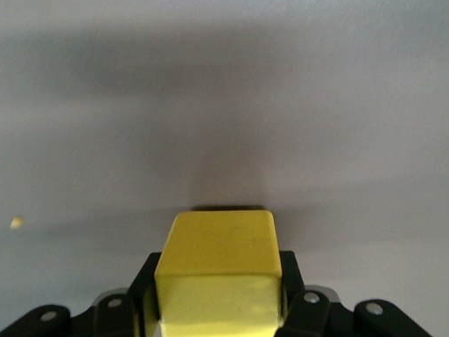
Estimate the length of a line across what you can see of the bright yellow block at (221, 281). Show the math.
Physical size ≈ 4.7 cm
Endpoints: (155, 283), (281, 281)
Apparent size = √((281 − 155)² + (283 − 281)²) = 126 px
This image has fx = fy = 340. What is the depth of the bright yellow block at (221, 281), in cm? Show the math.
Depth = focal length × physical size / apparent size = 340 × 4.7 / 126 = 12.7 cm
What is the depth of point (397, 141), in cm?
16.6
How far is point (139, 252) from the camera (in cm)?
19.2
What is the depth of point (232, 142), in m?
0.167
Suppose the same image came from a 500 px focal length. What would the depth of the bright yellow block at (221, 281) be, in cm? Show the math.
Depth = focal length × physical size / apparent size = 500 × 4.7 / 126 = 18.7 cm
